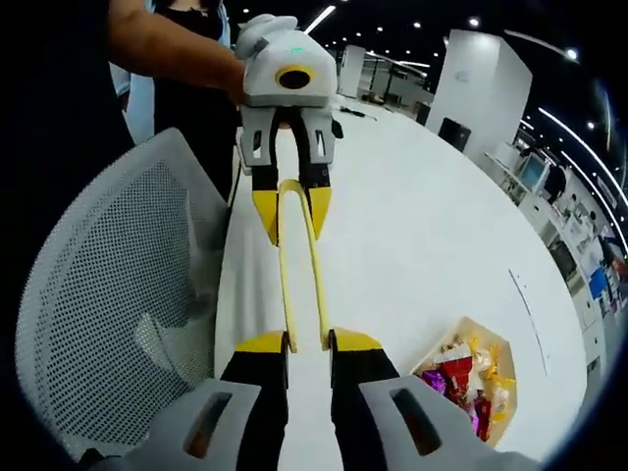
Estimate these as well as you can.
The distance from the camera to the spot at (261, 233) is 289 mm.
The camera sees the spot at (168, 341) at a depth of 145 mm.
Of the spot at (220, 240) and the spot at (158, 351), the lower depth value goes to the spot at (158, 351).
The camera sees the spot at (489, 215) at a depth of 472 mm.
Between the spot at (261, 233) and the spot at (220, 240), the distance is 64 mm.
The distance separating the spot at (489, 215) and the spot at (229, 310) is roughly 719 mm.
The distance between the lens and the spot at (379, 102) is 4675 mm.
